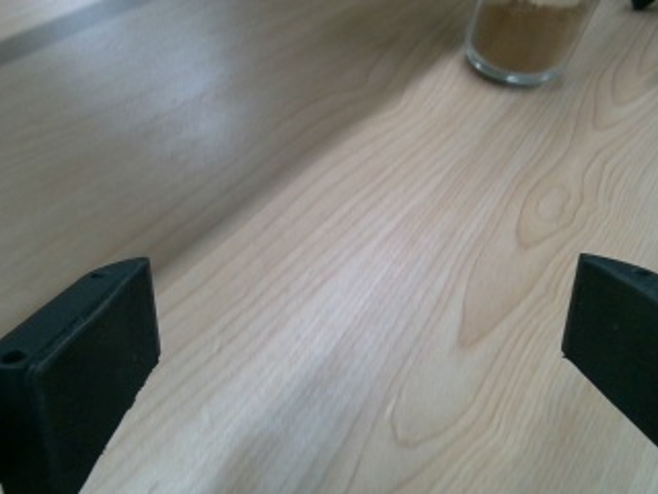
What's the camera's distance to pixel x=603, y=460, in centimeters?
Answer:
14.2 cm
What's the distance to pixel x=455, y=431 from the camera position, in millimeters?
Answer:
144 mm
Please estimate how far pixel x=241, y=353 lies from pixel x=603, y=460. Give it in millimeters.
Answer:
121 mm
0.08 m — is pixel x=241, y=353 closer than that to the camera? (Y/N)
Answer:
N
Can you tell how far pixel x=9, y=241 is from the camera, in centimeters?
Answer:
16.8 cm
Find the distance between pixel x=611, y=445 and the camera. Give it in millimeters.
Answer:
145 mm
